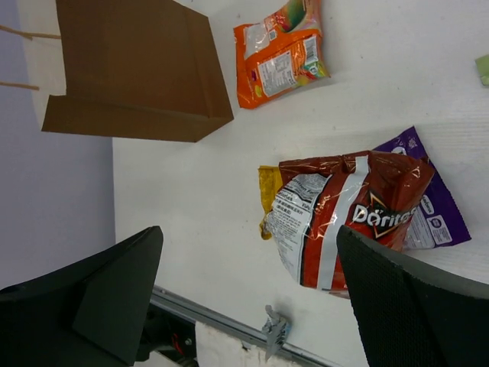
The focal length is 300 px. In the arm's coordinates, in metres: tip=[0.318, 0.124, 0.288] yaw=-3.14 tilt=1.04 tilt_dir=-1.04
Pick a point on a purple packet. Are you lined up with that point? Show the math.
Purple packet: at (437, 225)
Where the gripper would land if lowered vertically: (360, 203)
Offset right in the picture ≈ 0.042 m
Offset up in the picture ≈ -0.028 m
Picture right, in the arm's axes = (cos(yaw), sin(yaw)) = (cos(-3.14), sin(-3.14)) = (-1.000, -0.002)
Picture up, in the arm's axes = (-sin(yaw), cos(yaw)) = (0.002, -1.000)
Move = offset right * picture right + offset up * picture up = 0.042 * (-1.000, -0.002) + (-0.028) * (0.002, -1.000) = (-0.042, 0.028) m
Target = tip + move = (0.318, 0.124) + (-0.042, 0.028) = (0.276, 0.152) m
Length of the move = sqrt((-0.042)^2 + 0.028^2) = 0.050 m
Lined up (within 0.02 m)? 0.050 >= 0.02, so no
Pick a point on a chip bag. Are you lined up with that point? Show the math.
Chip bag: at (279, 56)
Where the gripper would land if lowered vertically: (360, 203)
Offset right in the picture ≈ -0.149 m
Offset up in the picture ≈ 0.189 m
Picture right, in the arm's axes = (cos(yaw), sin(yaw)) = (cos(-3.14), sin(-3.14)) = (-1.000, -0.002)
Picture up, in the arm's axes = (-sin(yaw), cos(yaw)) = (0.002, -1.000)
Move = offset right * picture right + offset up * picture up = -0.149 * (-1.000, -0.002) + 0.189 * (0.002, -1.000) = (0.149, -0.189) m
Target = tip + move = (0.318, 0.124) + (0.149, -0.189) = (0.467, -0.065) m
Length of the move = sqrt(0.149^2 + (-0.189)^2) = 0.241 m
Lined up (within 0.02 m)? 0.241 >= 0.02, so no
